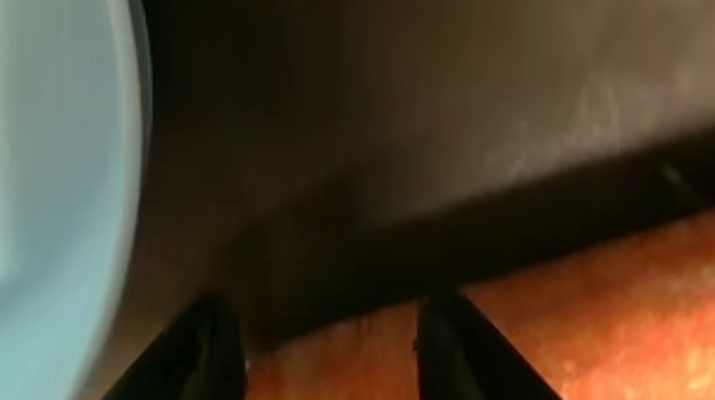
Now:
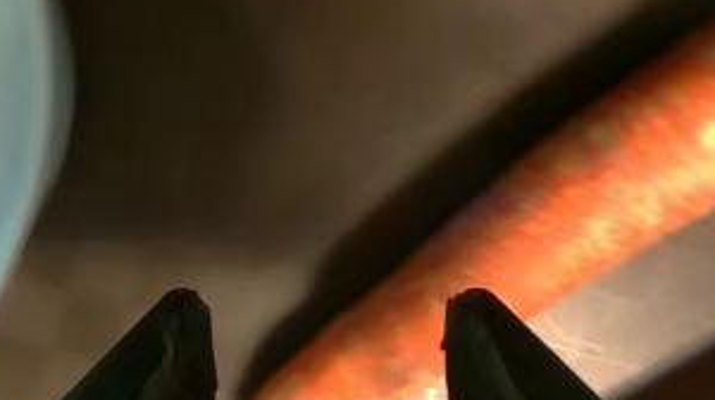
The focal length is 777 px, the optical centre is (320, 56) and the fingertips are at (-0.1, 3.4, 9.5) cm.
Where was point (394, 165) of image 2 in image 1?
[502, 175]
